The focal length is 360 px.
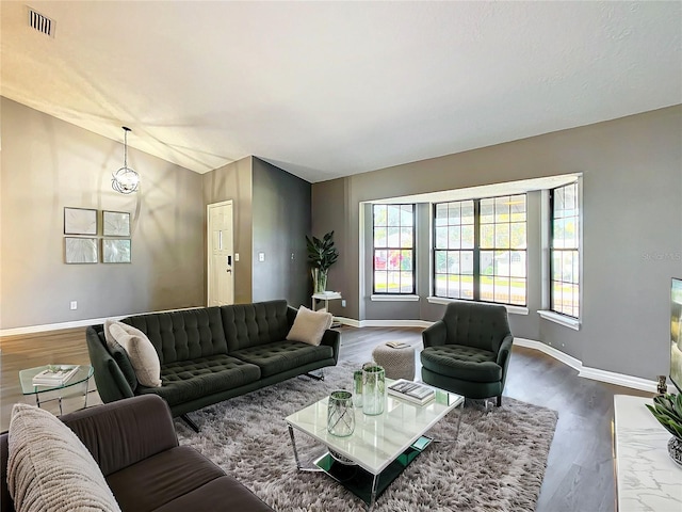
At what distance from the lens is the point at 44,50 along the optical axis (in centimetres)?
388

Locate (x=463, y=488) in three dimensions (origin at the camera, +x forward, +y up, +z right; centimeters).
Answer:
(204, -132, 69)

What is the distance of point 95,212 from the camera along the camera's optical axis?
6.25 meters

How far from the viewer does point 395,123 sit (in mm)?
4301

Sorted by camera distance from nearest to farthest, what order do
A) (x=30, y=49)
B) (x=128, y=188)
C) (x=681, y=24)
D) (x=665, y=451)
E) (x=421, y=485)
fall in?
(x=665, y=451), (x=421, y=485), (x=681, y=24), (x=30, y=49), (x=128, y=188)

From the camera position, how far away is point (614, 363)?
3764 mm

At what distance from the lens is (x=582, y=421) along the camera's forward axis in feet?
9.42

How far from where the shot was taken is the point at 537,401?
10.7ft

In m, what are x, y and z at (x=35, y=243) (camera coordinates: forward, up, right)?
(5.68, 0.19, -4.83)

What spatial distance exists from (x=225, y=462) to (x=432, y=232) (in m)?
4.95

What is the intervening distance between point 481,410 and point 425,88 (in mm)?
2993

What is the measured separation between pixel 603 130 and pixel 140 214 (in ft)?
23.8

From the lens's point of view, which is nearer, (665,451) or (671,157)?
(665,451)

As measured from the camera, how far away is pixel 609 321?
3811 mm

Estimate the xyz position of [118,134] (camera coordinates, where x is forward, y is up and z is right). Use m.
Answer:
(6.14, 2.07, -3.81)

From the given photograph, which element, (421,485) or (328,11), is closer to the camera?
(421,485)

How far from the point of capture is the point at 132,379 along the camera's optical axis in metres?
2.50

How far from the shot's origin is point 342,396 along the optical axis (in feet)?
6.75

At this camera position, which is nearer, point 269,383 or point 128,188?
point 269,383

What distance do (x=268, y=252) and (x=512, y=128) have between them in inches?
160

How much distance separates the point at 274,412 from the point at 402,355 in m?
1.30

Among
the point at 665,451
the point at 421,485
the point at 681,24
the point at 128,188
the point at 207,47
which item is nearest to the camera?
the point at 665,451

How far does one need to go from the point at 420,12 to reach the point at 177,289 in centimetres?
653
